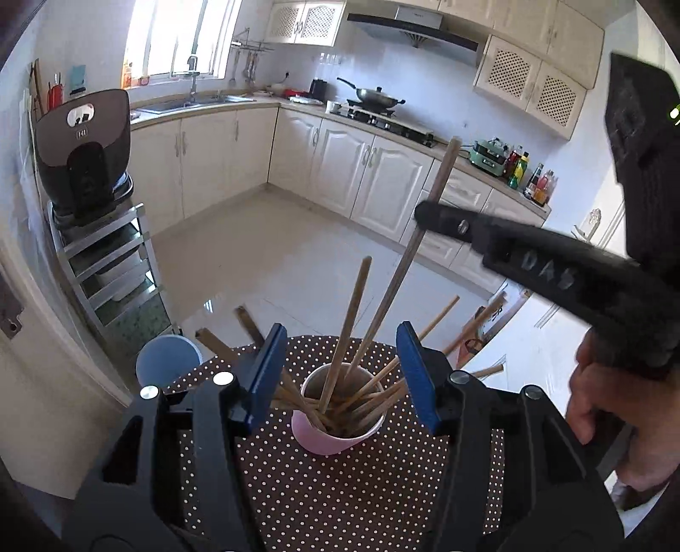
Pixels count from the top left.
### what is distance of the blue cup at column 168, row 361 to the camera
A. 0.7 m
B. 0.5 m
A.

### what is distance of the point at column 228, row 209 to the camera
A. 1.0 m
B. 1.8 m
B.

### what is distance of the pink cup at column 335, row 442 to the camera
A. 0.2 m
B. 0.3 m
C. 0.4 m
A.

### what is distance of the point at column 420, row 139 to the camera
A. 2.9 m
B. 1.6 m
B.

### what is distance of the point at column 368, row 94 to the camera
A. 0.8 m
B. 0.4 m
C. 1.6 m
C.

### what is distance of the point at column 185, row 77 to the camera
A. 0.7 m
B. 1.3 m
B.

